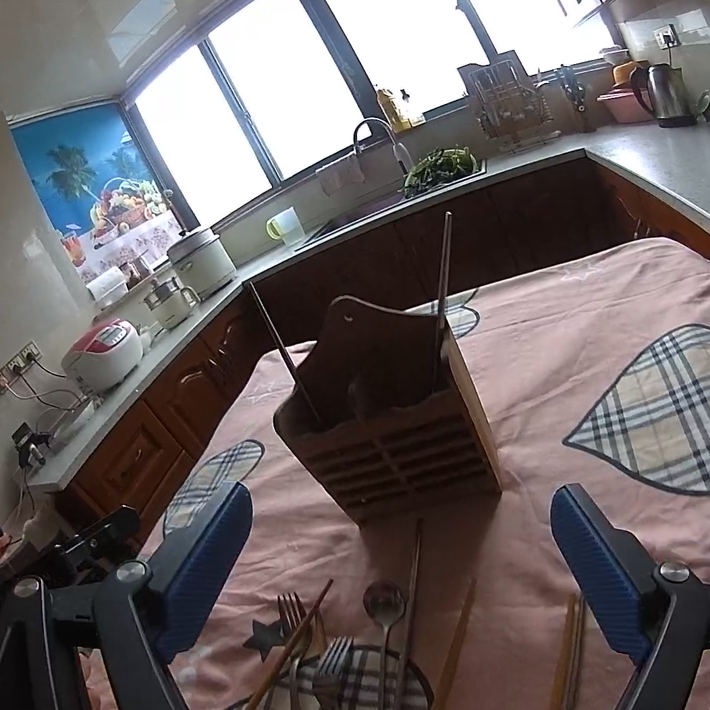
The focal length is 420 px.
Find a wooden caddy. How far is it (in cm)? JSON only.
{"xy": [387, 446], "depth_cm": 31.6}
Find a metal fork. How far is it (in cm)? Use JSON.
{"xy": [327, 677], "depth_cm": 24.7}
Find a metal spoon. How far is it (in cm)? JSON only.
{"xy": [383, 601], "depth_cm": 27.6}
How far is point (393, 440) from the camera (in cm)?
31.3
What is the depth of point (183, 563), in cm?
7.6
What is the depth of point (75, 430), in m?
1.041
